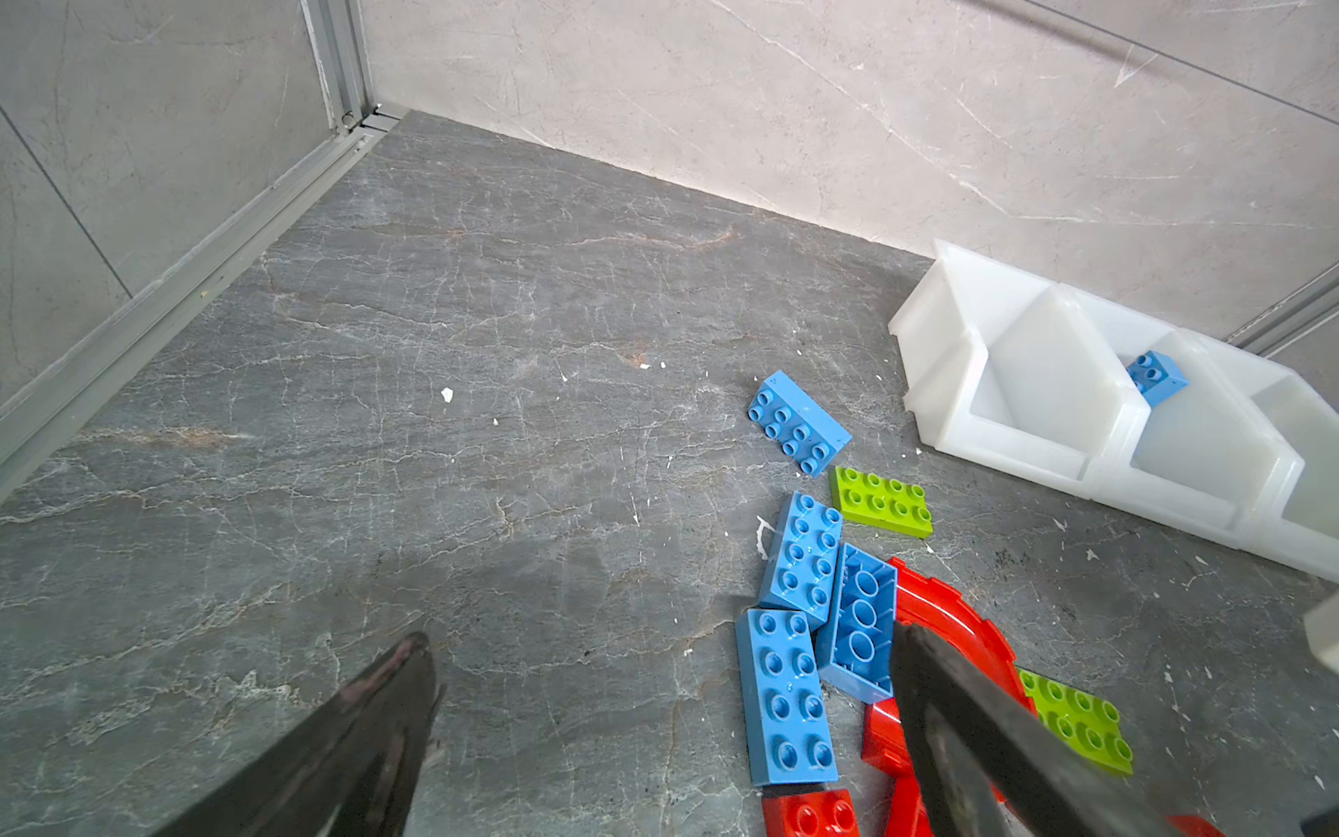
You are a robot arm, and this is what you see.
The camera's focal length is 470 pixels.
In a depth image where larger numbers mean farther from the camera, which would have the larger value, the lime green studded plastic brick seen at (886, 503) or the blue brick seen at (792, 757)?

the lime green studded plastic brick

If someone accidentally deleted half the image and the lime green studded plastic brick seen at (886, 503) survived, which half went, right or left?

left

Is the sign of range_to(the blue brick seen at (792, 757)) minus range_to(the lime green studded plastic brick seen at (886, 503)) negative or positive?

negative

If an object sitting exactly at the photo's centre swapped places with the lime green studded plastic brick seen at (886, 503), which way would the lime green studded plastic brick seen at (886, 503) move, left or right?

left

